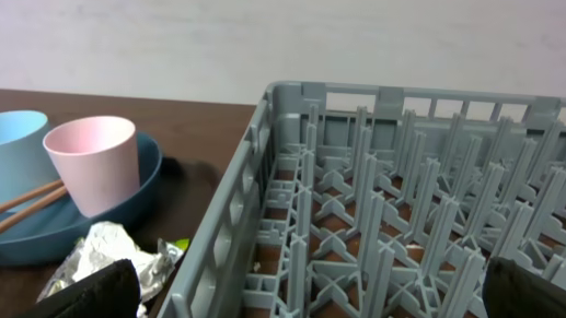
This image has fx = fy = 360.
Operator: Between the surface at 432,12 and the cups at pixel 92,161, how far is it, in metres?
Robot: 0.469 metres
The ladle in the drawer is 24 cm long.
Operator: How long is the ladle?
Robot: 24 cm
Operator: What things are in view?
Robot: dish rack, two cups, blue bowl, sticks, crumpled wrapper, table
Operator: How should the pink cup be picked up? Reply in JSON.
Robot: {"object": "pink cup", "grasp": "pinch the rim or hold both sides", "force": "gentle", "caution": "avoid knocking the things beside it"}
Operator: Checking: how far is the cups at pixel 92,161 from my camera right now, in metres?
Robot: 0.307 metres
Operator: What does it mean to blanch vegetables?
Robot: boil briefly, then cool in ice water
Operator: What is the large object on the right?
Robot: a grey dish rack
